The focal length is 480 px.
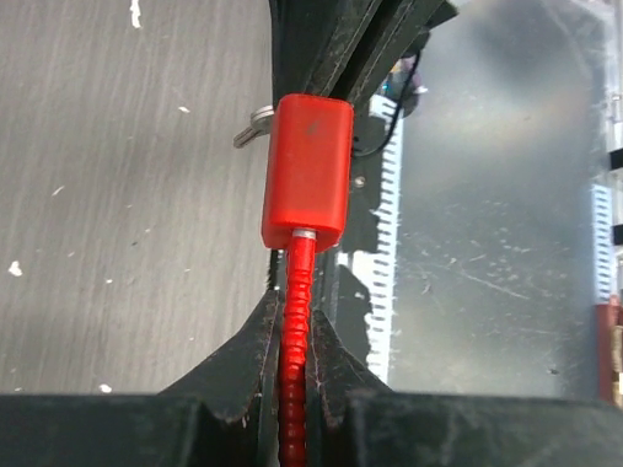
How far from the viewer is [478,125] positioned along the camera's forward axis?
0.594 meters

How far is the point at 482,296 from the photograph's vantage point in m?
0.543

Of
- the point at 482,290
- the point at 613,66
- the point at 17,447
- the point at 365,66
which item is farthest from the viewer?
the point at 613,66

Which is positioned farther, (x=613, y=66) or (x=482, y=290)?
(x=613, y=66)

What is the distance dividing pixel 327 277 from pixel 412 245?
110 millimetres

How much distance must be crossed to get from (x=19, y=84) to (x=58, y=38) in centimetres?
5.0

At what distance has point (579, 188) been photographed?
67.1 cm

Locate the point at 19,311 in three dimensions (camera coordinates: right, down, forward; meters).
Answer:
(-0.205, 0.054, 0.325)

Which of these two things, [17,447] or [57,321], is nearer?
[17,447]

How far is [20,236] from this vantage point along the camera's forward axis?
0.335 metres

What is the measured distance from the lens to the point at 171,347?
0.372 meters

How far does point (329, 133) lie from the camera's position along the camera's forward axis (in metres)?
0.109

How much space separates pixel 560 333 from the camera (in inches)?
23.53

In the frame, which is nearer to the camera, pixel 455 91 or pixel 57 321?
pixel 57 321

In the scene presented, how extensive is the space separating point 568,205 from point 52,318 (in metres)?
0.623

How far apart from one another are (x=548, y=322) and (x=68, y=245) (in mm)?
537

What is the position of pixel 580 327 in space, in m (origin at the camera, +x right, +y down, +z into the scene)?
(0.344, 0.121, 0.618)

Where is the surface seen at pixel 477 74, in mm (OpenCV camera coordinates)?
(204, -196, 610)

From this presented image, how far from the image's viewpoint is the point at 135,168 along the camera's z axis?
385mm

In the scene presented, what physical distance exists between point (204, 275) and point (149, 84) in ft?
0.548

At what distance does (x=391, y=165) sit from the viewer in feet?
1.690

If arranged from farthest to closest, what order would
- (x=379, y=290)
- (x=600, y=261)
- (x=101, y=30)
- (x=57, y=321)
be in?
1. (x=600, y=261)
2. (x=379, y=290)
3. (x=101, y=30)
4. (x=57, y=321)
